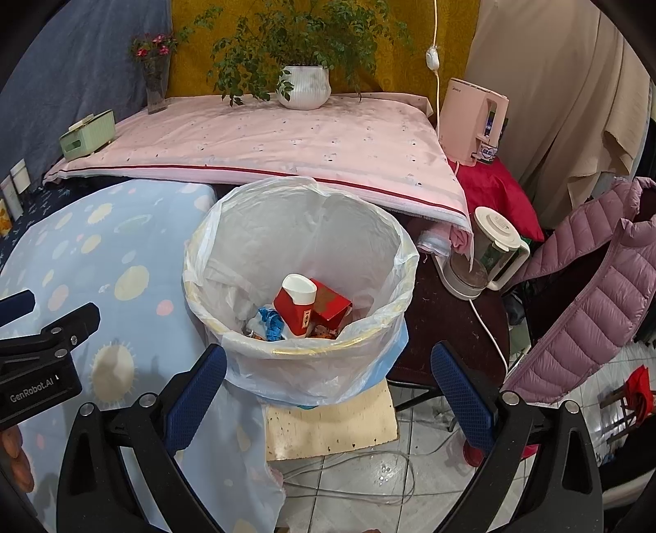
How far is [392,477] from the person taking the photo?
0.660 meters

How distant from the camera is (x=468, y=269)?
57.6cm

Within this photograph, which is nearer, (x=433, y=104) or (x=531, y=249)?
(x=531, y=249)

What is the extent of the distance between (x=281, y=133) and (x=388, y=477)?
3.459 feet

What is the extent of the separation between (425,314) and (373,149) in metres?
0.383

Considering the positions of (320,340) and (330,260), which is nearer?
(320,340)

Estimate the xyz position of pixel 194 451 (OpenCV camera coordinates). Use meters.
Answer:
(-0.104, 0.135, 0.140)

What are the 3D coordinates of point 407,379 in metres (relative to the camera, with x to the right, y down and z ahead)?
(0.164, 0.218, 0.486)

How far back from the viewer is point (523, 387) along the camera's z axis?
44.9 cm

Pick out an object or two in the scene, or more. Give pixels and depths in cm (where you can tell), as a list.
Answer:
- white plastic bag (230,263): 32.7 cm
- green tissue box (86,135)
- purple jacket (591,287)
- flower vase (156,86)
- kettle (488,254): 52.4 cm
- potted plant (306,86): 54.3 cm

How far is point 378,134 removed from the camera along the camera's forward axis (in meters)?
0.497

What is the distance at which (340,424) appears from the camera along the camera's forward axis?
1.196 ft

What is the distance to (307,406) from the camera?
0.227 m

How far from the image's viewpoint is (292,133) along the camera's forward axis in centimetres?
45.6

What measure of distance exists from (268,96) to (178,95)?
0.749 m

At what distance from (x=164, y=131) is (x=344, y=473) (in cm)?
118.6

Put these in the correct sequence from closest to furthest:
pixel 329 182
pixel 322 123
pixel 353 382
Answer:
pixel 353 382 < pixel 329 182 < pixel 322 123

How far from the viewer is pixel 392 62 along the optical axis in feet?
1.986
